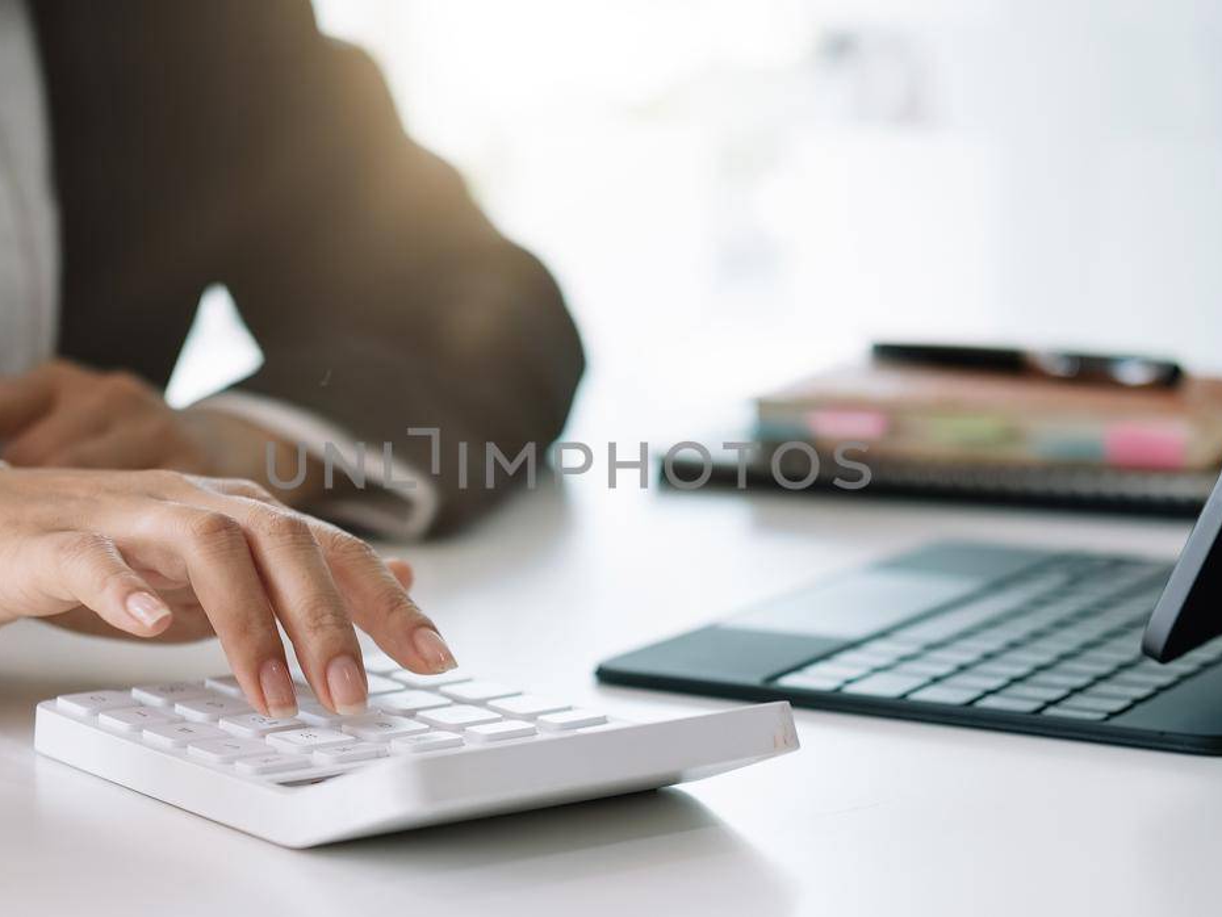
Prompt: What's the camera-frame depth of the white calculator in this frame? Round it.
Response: 69 cm.

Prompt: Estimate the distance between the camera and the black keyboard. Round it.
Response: 84 cm.

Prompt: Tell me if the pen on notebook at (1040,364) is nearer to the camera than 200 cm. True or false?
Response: True.

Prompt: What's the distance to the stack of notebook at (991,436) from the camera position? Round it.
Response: 116 cm.

